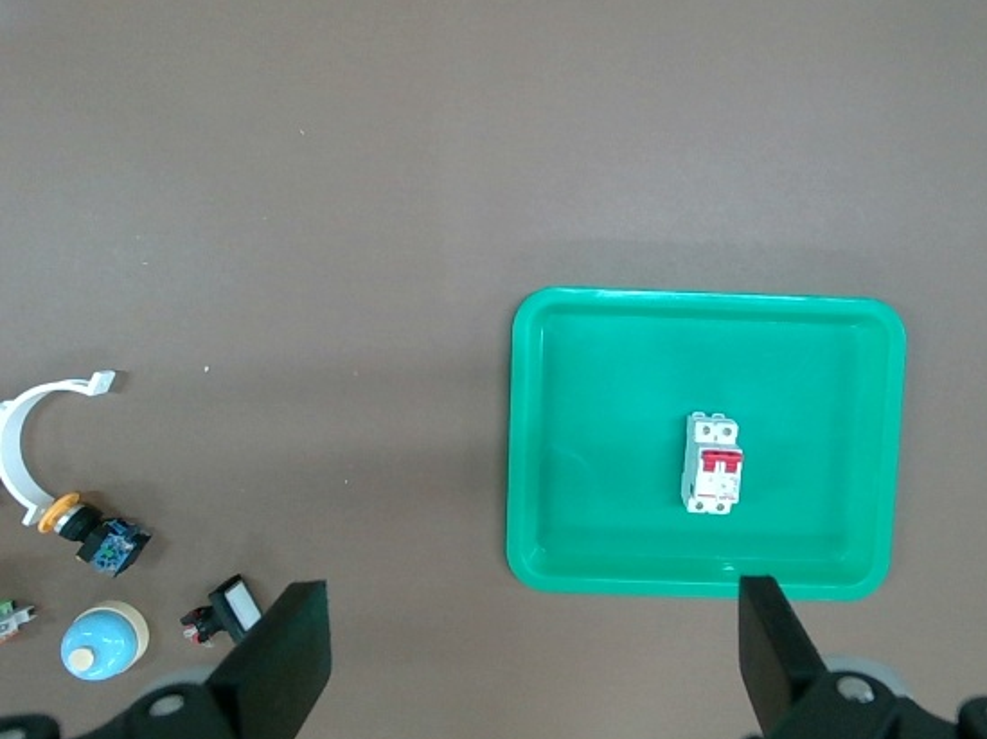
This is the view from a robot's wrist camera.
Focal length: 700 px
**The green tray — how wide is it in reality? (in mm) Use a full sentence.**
The green tray is roughly 331 millimetres across.

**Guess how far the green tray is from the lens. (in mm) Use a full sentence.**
From the viewpoint of this photo, the green tray is 614 millimetres away.

